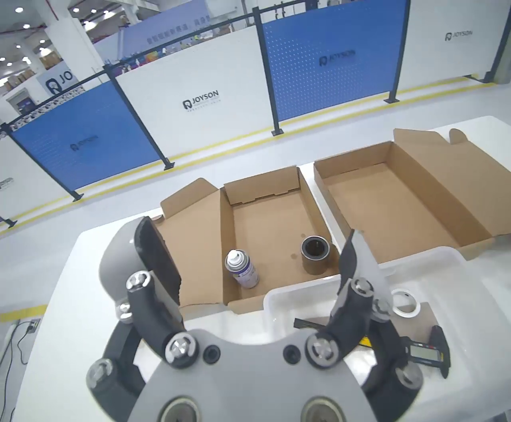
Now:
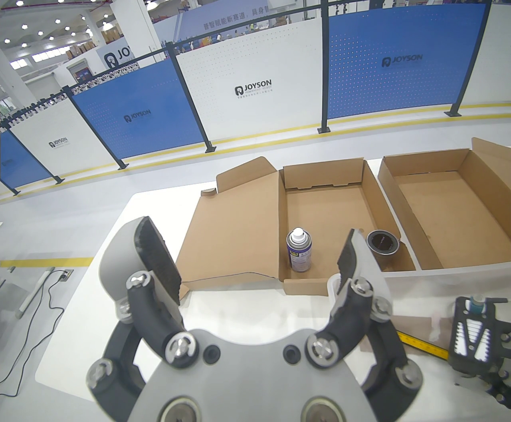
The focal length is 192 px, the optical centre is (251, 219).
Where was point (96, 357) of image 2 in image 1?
[62, 412]
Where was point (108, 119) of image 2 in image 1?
[53, 150]
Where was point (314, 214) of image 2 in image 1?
[259, 227]
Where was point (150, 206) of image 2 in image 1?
[99, 244]
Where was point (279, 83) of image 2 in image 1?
[226, 92]
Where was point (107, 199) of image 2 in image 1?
[65, 235]
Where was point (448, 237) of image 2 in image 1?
[380, 228]
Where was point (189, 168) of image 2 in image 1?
[150, 189]
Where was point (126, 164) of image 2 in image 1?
[80, 195]
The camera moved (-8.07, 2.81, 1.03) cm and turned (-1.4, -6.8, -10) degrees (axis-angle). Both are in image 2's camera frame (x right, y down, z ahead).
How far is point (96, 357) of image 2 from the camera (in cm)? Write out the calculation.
Same point in image 1: (62, 412)
Lens distortion: too large to triangulate
Depth ~ 36.7 cm
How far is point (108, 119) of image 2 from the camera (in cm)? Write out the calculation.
Same point in image 1: (53, 150)
Lens distortion: too large to triangulate
Depth ~ 235.3 cm
